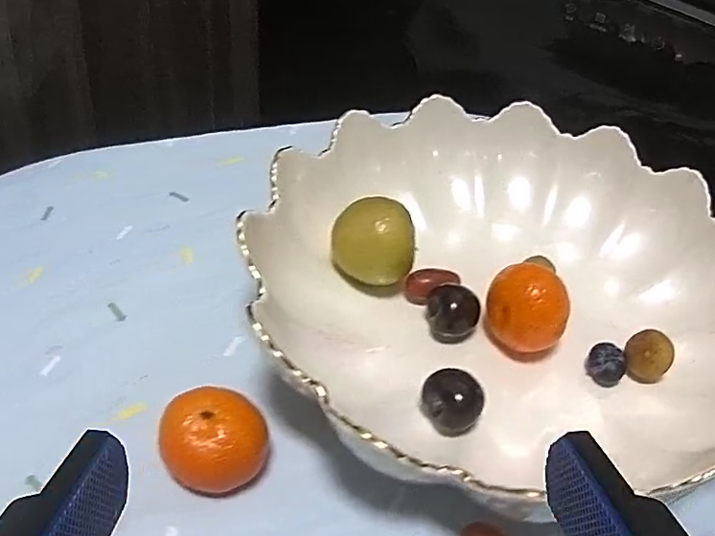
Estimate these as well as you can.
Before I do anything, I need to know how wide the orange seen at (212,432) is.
5 cm

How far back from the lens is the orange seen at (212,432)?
22 cm

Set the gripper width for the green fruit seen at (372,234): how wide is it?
4 cm

